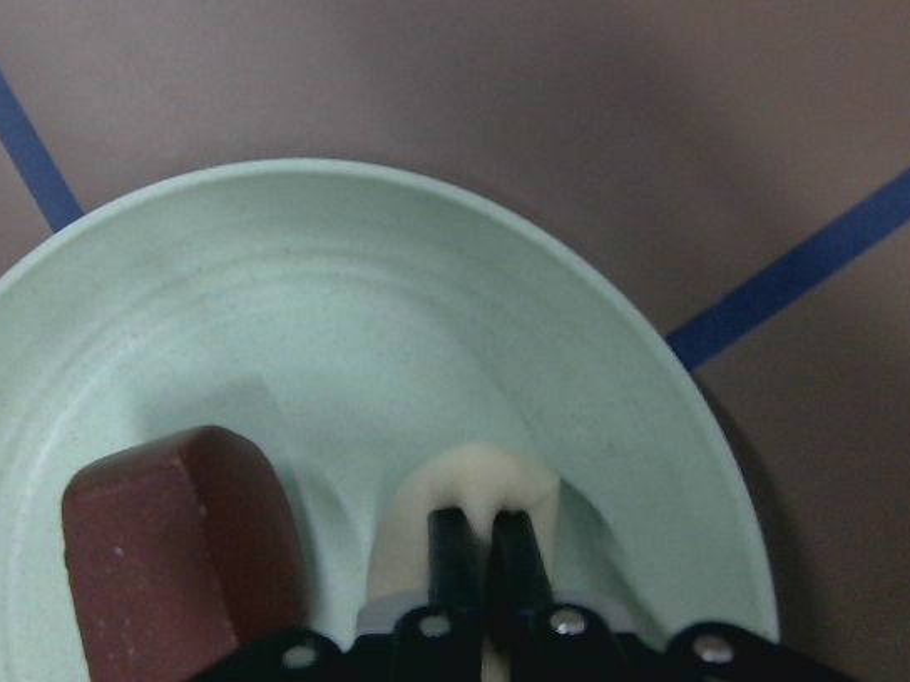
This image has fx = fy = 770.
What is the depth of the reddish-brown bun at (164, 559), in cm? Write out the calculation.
True size ~ 4.5 cm
Endpoints: (69, 582), (295, 530)
Size in pixels = sqrt((295 - 69)**2 + (582 - 530)**2) = 232 px
Distance = focal length * true size / size in pixels = 770 * 4.5 / 232 = 14.9 cm
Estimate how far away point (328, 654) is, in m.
0.107
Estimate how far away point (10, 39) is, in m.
0.219
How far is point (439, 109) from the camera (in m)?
0.197
